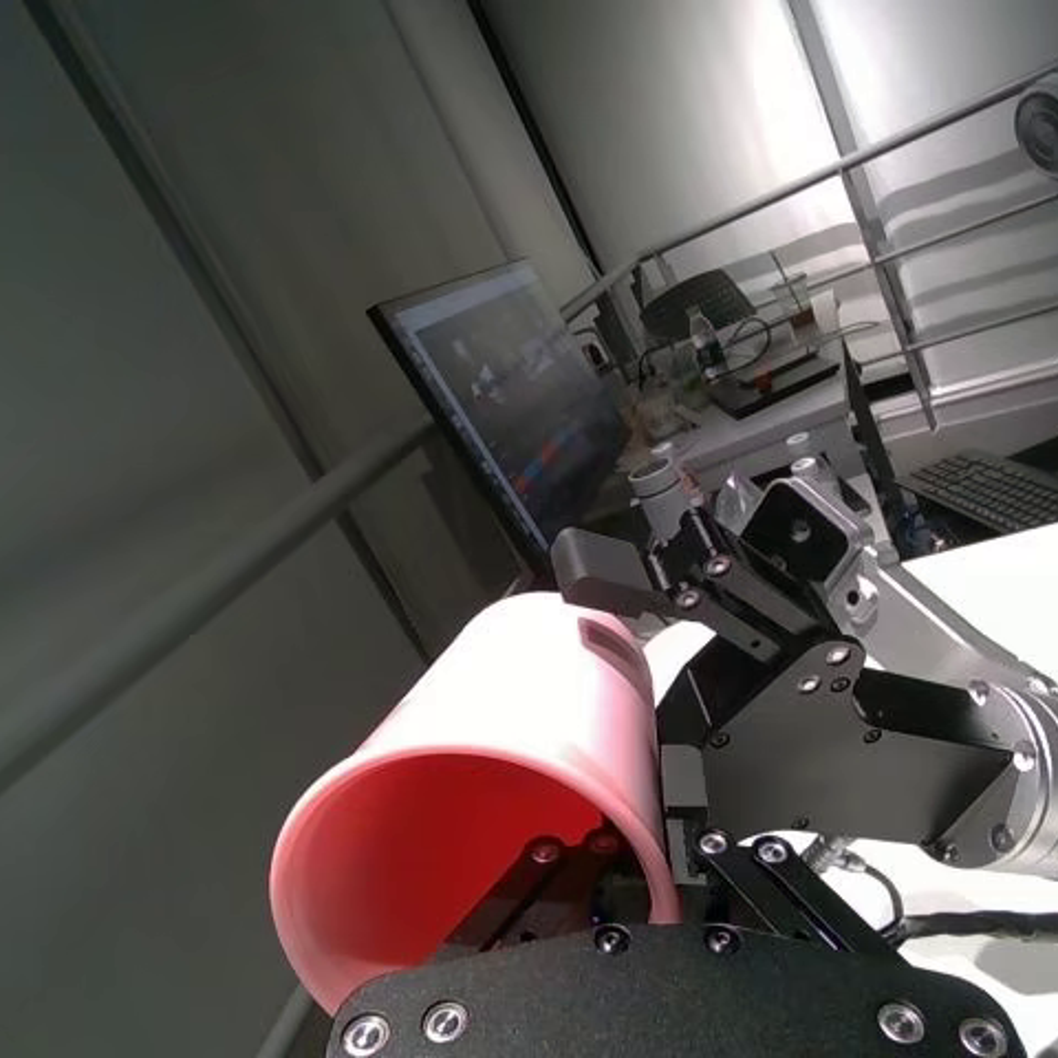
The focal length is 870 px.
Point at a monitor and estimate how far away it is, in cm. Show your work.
Position in the image: (503, 375)
Opposite edges: (447, 285), (587, 510)
Size in the image = sqrt((587 - 447)^2 + (510 - 285)^2) = 265 px
Actual size ≈ 35.9 cm
Depth = focal length * actual size / size in the image = 870 * 35.9 / 265 = 117.9 cm
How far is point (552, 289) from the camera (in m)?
2.83
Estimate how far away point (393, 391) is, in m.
1.72
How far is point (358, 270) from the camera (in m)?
1.75
